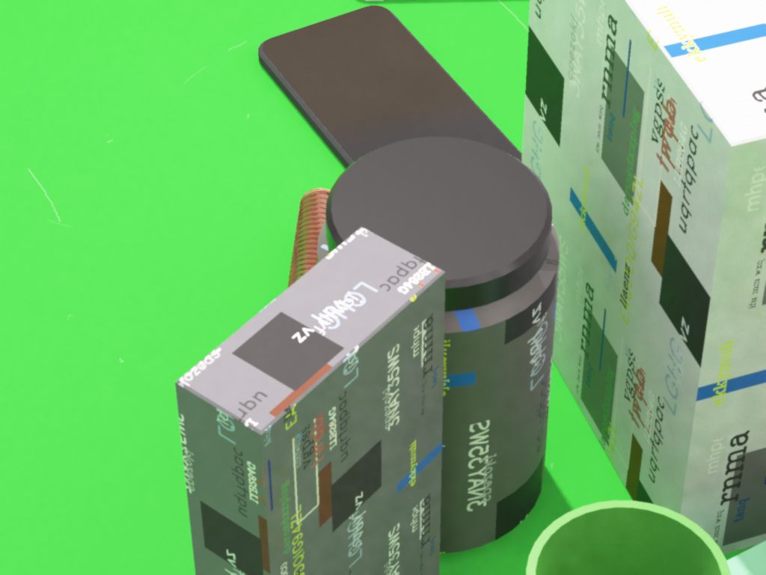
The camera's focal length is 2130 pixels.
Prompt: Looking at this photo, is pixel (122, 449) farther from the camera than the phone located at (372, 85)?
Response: Nope

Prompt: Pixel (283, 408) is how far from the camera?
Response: Approx. 648mm

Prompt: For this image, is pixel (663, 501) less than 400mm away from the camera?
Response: Nope

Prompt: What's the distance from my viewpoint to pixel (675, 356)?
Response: Approx. 758mm

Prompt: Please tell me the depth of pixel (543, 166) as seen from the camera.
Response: Approx. 848mm

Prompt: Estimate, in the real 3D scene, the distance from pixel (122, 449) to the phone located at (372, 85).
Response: Approx. 247mm

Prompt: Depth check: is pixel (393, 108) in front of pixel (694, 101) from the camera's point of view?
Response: Nope

